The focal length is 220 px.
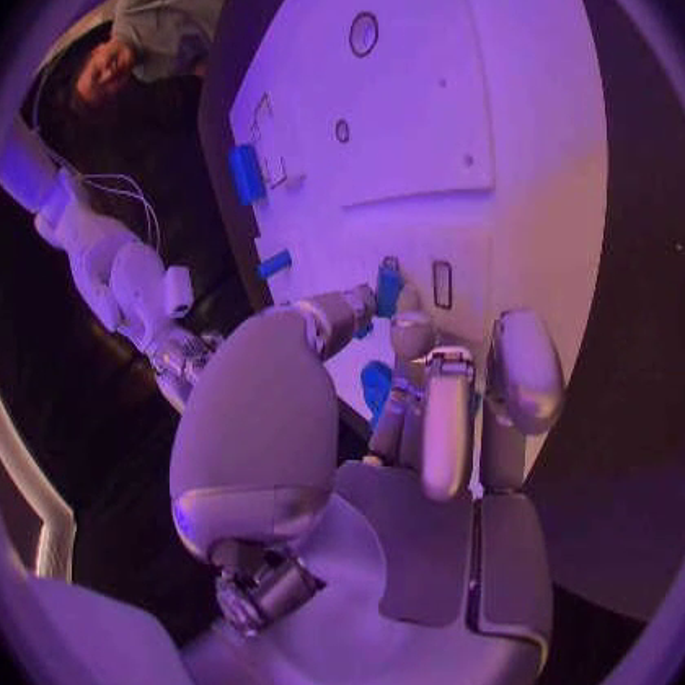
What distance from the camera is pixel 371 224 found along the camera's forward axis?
0.450 ft

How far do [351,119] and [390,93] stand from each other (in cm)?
3.1

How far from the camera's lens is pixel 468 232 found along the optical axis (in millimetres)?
90

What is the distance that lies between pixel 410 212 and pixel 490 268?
0.162ft

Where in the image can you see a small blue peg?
(388, 282)

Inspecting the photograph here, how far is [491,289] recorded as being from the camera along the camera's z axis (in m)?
0.093

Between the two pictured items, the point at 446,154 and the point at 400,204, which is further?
the point at 400,204

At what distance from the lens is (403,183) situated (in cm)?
10.2

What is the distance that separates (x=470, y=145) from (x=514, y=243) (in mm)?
39

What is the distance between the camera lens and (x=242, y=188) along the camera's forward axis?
8.77 inches

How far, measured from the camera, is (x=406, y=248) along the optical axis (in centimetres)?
12.3

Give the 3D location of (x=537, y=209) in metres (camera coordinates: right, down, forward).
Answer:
(0.078, -0.043, 0.061)

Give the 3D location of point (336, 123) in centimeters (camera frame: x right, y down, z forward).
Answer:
(-0.5, -11.1, 11.4)

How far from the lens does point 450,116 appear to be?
0.221 feet

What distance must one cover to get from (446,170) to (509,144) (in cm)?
3.0

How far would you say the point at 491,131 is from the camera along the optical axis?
6.1 centimetres

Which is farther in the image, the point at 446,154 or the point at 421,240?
the point at 421,240
